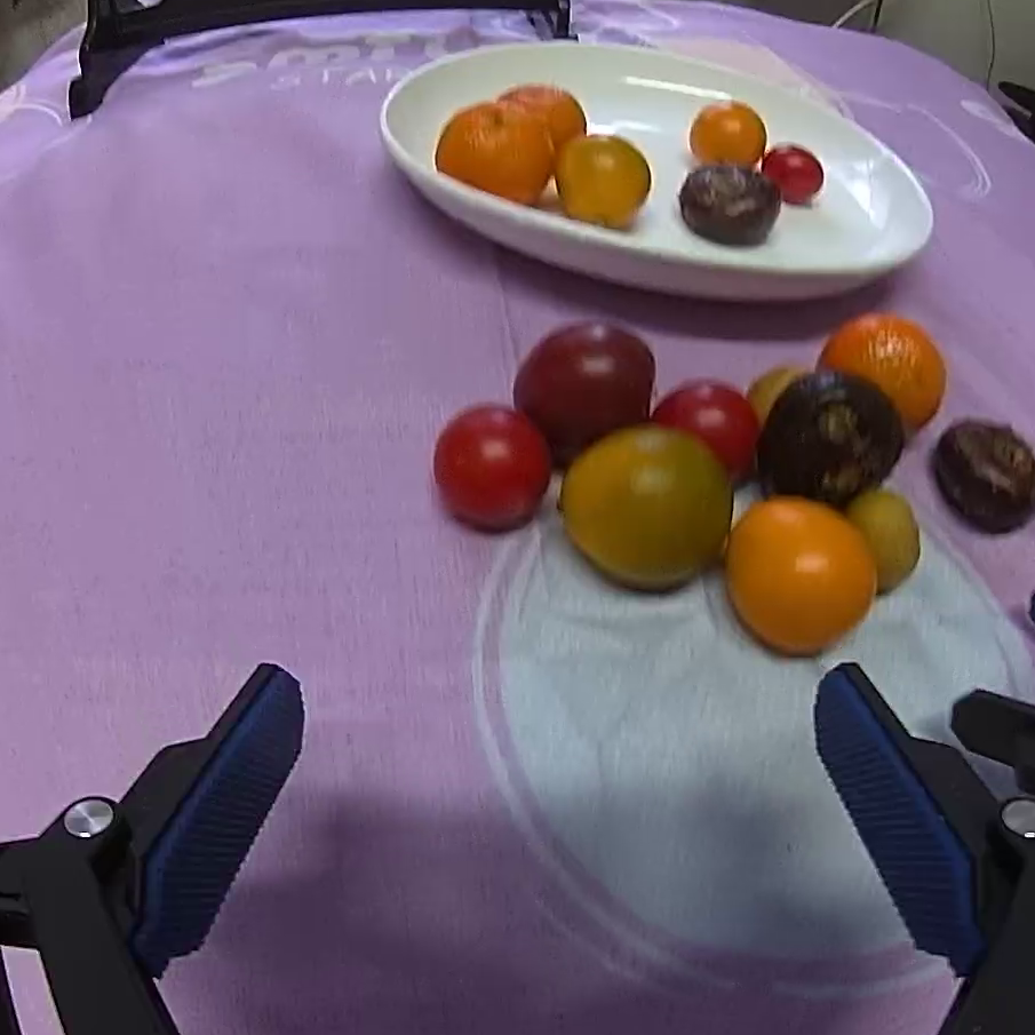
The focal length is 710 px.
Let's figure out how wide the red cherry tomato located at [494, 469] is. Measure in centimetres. 2.9 centimetres
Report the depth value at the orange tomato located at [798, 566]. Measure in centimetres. 15.5 centimetres
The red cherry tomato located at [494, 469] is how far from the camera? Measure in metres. 0.171 metres
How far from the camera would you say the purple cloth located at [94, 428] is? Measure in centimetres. 19.0 centimetres
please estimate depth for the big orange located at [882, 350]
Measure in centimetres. 19.7 centimetres
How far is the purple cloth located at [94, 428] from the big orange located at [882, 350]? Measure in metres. 0.249 metres
